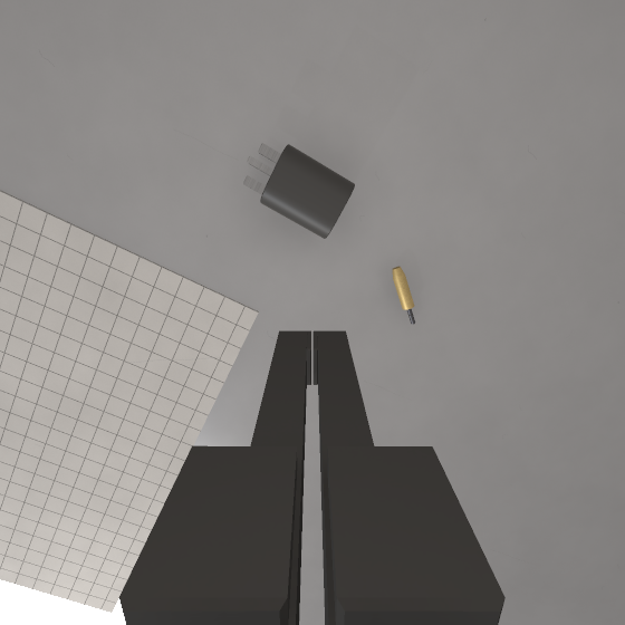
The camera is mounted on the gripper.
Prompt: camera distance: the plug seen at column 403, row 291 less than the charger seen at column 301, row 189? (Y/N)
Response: N

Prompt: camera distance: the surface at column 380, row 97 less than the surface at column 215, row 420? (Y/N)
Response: Y

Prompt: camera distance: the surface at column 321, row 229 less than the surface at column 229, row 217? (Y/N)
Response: Y

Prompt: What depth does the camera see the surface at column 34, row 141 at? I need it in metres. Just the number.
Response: 0.223

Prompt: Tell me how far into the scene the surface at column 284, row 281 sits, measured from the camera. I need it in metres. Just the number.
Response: 0.255

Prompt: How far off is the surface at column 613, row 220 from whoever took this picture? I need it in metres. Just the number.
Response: 0.252

